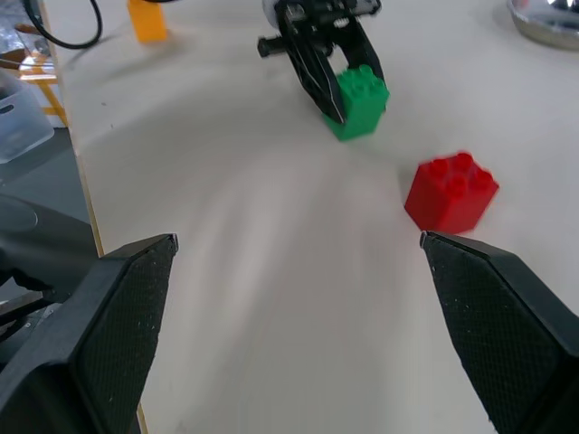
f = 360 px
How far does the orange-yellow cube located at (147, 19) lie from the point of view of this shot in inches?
14 inches
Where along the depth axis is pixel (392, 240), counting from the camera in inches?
8 inches
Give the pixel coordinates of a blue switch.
not found
